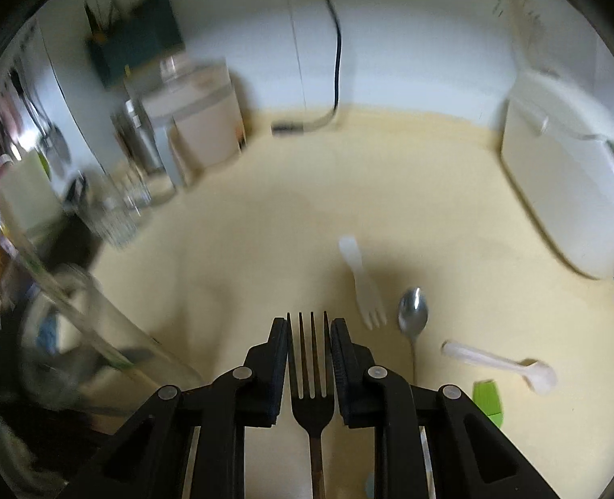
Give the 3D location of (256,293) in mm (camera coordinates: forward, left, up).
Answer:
(262, 54, -47)

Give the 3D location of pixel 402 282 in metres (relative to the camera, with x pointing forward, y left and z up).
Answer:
(0.246, -0.100, -0.034)

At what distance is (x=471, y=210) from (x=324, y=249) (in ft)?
0.72

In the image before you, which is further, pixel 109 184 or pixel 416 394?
pixel 109 184

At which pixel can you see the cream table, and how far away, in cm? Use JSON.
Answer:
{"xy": [269, 238], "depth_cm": 30.9}

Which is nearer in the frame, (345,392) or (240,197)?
(345,392)

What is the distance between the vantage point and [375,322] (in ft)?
0.73

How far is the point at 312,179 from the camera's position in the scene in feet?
1.23

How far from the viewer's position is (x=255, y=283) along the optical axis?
0.884 ft

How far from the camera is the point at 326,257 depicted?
0.915 feet

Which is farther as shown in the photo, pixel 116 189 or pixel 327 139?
pixel 327 139

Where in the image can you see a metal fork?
(313,413)

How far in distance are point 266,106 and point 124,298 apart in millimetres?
445

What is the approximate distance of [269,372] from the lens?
8.0 centimetres

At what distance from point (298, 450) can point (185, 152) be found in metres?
0.46

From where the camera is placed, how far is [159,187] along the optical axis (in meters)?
0.44

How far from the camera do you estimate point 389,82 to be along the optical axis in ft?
1.20

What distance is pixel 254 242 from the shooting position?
309 millimetres

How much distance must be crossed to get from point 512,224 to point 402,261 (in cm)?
20.1
